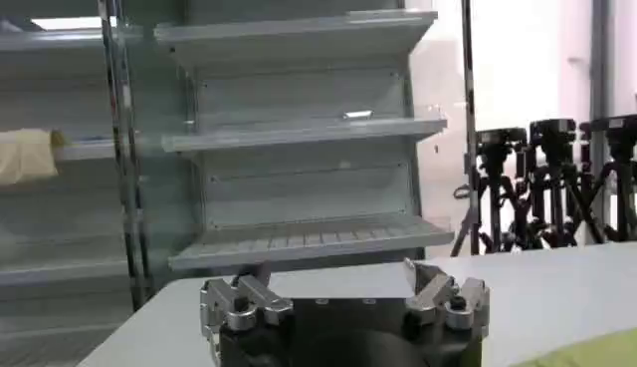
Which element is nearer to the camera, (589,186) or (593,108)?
(589,186)

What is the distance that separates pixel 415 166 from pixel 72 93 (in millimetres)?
1450

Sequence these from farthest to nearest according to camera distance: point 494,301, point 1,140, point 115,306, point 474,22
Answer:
point 474,22, point 115,306, point 1,140, point 494,301

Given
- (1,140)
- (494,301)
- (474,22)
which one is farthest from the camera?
(474,22)

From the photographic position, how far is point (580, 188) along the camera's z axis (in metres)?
1.407

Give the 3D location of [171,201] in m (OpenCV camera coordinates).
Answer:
(-0.500, 0.048, 1.109)

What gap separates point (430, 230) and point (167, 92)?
3.341ft

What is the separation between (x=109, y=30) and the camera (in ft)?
2.703

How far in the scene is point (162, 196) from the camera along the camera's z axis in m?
1.039

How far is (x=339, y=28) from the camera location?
1026 millimetres

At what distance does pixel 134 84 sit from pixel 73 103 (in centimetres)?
66.0

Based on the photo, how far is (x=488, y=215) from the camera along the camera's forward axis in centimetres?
125.9

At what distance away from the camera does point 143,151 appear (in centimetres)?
93.2

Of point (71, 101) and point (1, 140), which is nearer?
point (1, 140)

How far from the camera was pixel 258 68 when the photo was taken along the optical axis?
1.375m

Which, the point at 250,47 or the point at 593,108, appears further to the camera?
the point at 593,108

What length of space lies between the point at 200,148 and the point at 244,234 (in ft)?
1.247

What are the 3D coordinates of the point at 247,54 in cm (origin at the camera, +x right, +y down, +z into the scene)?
(-26.6, -48.9, 120.5)

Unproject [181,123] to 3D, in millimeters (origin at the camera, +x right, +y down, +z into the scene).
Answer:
(-534, -249, 1269)

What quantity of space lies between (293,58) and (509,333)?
1189 mm

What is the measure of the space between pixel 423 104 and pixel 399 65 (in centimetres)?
19.9

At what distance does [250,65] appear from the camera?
4.425 ft

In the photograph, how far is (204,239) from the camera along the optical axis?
1.222 m
